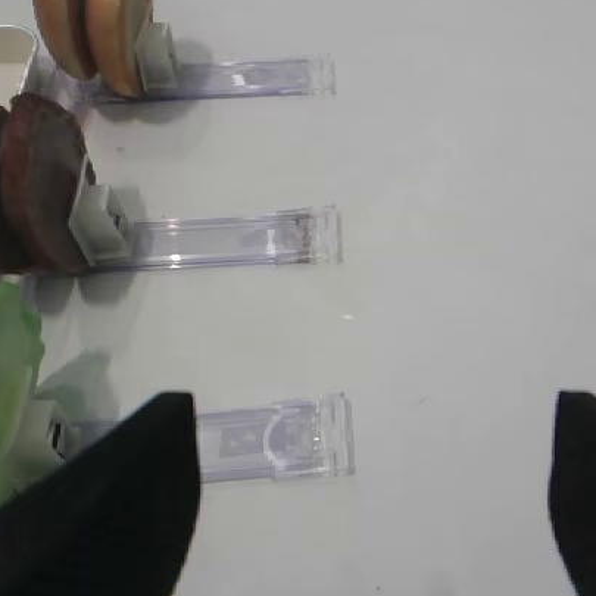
1. Is the upright meat patties located at (8, 184) at a distance of less than 0.7 m from the tips of the gripper fingers? (yes/no)
Yes.
